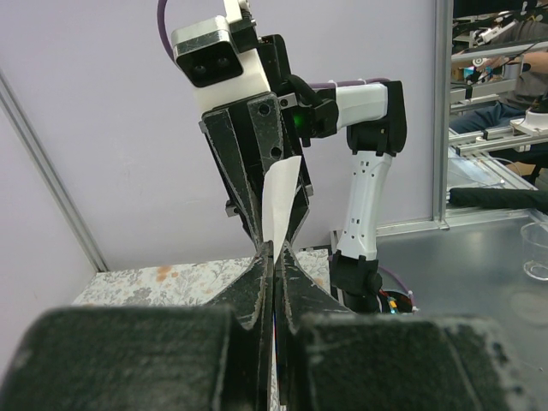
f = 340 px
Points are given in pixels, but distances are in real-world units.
what is distance between pixel x=498, y=299 and pixel x=242, y=184
Answer in a sentence.
The Euclidean distance from pixel x=498, y=299 to pixel x=242, y=184 measures 63.8 cm.
what is distance between pixel x=363, y=186 and pixel x=294, y=17
Answer in a sentence.
The Euclidean distance from pixel x=363, y=186 to pixel x=294, y=17 measures 39.7 cm.
what is distance between pixel x=115, y=85 and pixel x=247, y=167
Answer in a sentence.
The Euclidean distance from pixel x=115, y=85 to pixel x=247, y=167 measures 71.2 cm.
which one closer to camera, pixel x=498, y=299 or pixel x=115, y=85? Answer in a sentence.
In the comparison between pixel x=498, y=299 and pixel x=115, y=85, the closer to the camera is pixel x=498, y=299.
Which object has the greater depth, pixel x=294, y=17 or pixel x=247, y=167? Answer in a sentence.
Of the pair pixel x=294, y=17 and pixel x=247, y=167, the one farther out is pixel x=294, y=17.
Estimate the camera's range to pixel x=354, y=300. Answer in a sentence.
Along the camera's viewing axis, pixel x=354, y=300 is 63.4 cm out.
Tell me the distance between the camera and pixel x=363, y=186. Answer in a sentence.
By my estimate, pixel x=363, y=186 is 58.9 cm from the camera.
